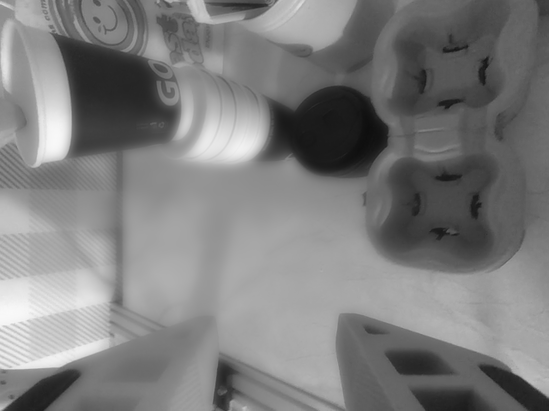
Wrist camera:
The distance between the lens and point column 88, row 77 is 0.20 m.
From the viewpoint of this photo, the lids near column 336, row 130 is 0.32 m away.
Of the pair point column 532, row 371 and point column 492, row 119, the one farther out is point column 532, row 371.
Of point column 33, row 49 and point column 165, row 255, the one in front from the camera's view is point column 33, row 49.
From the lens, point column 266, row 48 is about 0.47 m away.
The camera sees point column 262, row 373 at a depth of 0.49 m.
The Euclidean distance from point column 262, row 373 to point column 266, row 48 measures 0.47 m.
